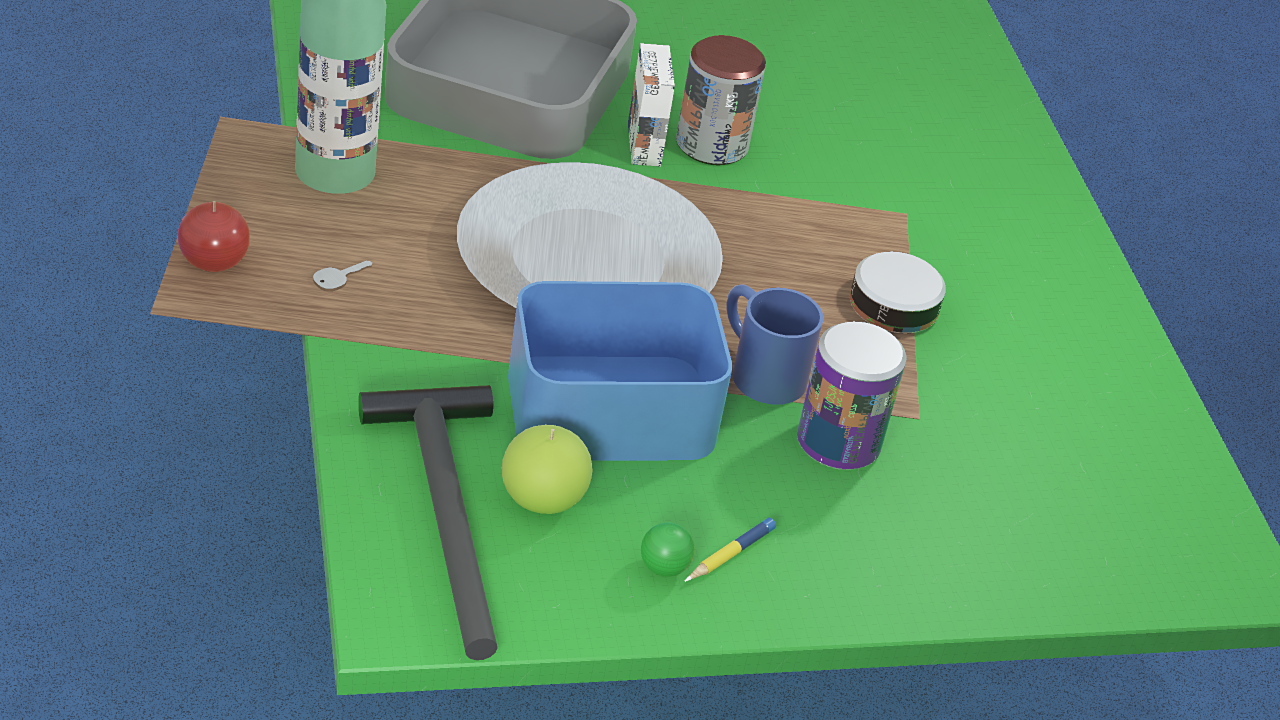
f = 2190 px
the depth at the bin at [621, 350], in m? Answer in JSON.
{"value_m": 1.93}
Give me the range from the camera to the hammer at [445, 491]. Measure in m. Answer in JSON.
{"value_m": 1.75}
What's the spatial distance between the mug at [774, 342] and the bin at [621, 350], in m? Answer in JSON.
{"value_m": 0.14}
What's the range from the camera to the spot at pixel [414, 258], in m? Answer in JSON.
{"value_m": 2.00}
